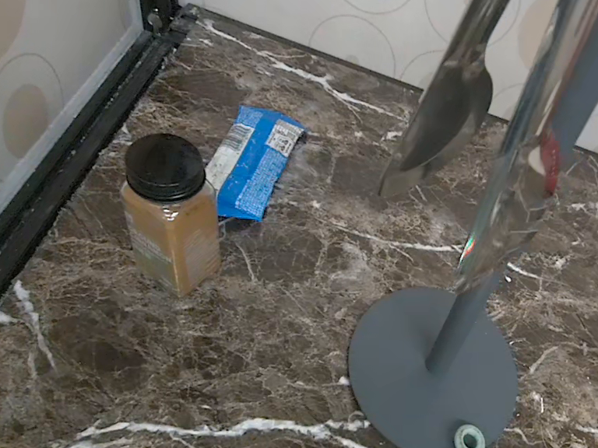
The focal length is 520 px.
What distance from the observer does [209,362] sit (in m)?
0.389

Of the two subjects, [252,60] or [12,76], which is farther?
[252,60]

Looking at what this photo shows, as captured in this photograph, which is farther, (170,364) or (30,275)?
(30,275)

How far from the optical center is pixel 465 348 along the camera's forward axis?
1.321ft

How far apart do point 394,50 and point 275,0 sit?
0.456 feet

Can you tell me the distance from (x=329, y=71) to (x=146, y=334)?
34.1cm

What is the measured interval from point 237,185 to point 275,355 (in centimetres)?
14.5

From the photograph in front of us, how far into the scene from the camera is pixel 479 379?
1.268 feet

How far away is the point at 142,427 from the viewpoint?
35.9 cm

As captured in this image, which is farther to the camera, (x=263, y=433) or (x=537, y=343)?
(x=537, y=343)

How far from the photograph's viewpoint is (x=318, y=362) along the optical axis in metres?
0.393

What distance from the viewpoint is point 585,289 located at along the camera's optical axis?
459 mm

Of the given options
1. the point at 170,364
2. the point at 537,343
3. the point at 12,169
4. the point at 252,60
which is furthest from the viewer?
the point at 252,60

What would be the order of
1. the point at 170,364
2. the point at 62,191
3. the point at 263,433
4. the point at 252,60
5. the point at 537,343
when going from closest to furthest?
the point at 263,433
the point at 170,364
the point at 537,343
the point at 62,191
the point at 252,60

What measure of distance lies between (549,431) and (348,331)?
178mm

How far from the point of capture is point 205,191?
14.43 inches

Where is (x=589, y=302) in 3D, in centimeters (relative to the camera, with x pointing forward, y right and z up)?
(44.9, 27.8, -7.0)

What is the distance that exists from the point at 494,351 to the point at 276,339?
0.174 meters

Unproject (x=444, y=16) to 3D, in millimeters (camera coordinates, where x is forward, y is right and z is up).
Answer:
(586, 165, 216)

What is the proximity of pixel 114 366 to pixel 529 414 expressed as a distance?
0.301 meters

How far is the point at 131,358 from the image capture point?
0.388m

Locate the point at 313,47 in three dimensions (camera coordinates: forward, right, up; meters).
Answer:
(0.662, 0.025, 0.194)

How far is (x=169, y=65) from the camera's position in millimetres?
575
